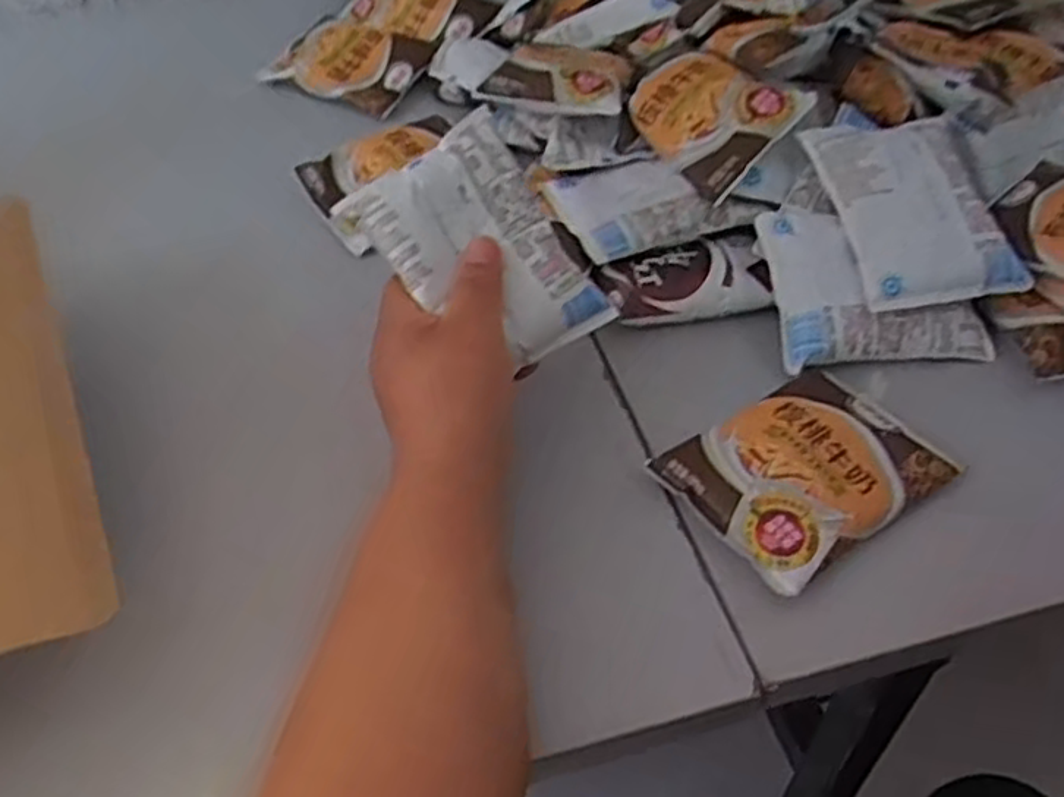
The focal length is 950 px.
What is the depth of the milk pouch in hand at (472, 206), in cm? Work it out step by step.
Edge pixels: (412, 161), (545, 356)
Actual size ≈ 11.9 cm
Size in the image = √((545 - 412)² + (356 - 161)²) = 236 px
Distance from the camera = focal length × actual size / size in the image = 950 × 11.9 / 236 = 47.9 cm
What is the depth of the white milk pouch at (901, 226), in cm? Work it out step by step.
Edge pixels: (800, 134), (1032, 285)
Actual size ≈ 16.2 cm
Size in the image = √((1032 - 800)² + (285 - 134)²) = 277 px
Distance from the camera = focal length × actual size / size in the image = 950 × 16.2 / 277 = 55.6 cm
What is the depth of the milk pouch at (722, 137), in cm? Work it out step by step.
Edge pixels: (813, 91), (706, 199)
Actual size ≈ 9.7 cm
Size in the image = √((813 - 706)² + (199 - 91)²) = 152 px
Distance from the camera = focal length × actual size / size in the image = 950 × 9.7 / 152 = 60.6 cm
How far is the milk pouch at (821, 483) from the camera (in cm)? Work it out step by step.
Edge pixels: (646, 465), (960, 471)
Actual size ≈ 16.0 cm
Size in the image = √((960 - 646)² + (471 - 465)²) = 314 px
Distance from the camera = focal length × actual size / size in the image = 950 × 16.0 / 314 = 48.4 cm
